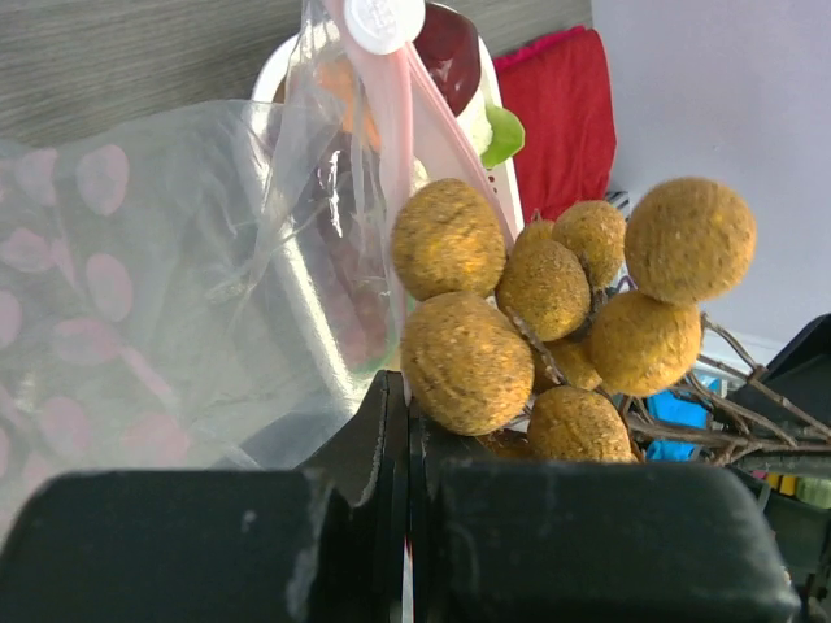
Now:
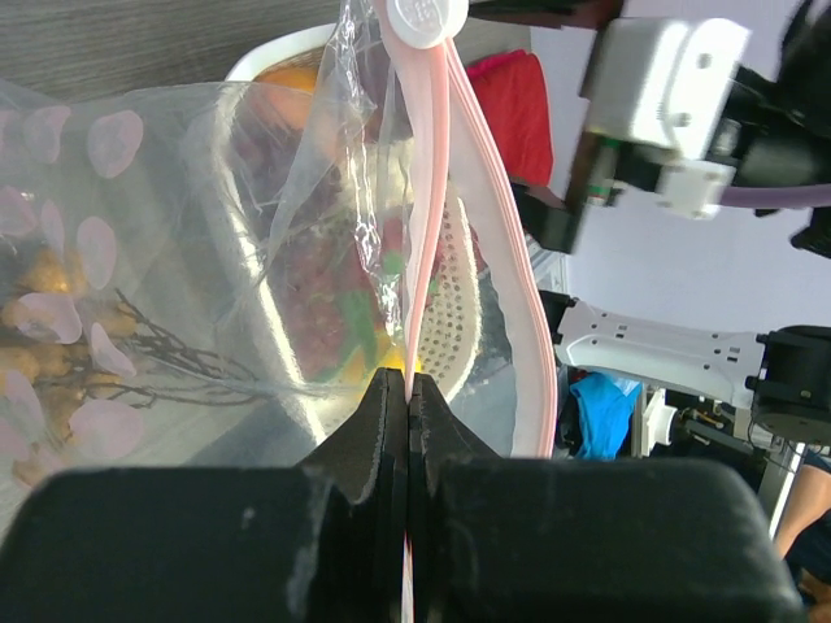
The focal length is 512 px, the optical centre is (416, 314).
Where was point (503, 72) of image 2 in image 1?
[559, 50]
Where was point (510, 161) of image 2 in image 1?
[569, 144]
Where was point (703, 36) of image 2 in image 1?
out of view
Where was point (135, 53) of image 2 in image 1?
[183, 52]
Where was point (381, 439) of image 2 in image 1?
on the gripper
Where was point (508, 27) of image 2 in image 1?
[566, 3]
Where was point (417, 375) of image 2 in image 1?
moved
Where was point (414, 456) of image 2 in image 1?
on the gripper
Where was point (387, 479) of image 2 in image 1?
on the gripper
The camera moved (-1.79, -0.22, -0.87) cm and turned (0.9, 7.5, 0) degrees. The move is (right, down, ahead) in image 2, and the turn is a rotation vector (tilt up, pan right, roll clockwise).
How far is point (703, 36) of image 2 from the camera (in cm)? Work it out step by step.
Match in image 1: out of view, so can't triangulate
Depth ≈ 17.1 cm
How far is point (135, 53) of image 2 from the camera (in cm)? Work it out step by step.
Match in image 1: (183, 52)
Lens distortion: small
Corrected for the turn = (183, 52) rotated by (-0.9, -7.5, 0) degrees = (99, 44)
Disparity in x = 99 - 135 = -36 px
Pixels from centre = 99 - 416 = -317 px
Depth = (focal length × move right - pixels from centre × move ahead) / disparity = (512 × (-1.79) - (-317) × (-0.87)) / (-36) = (-916.48 - 275.79) / (-36) = -1192.27 / (-36) = 33.1 cm
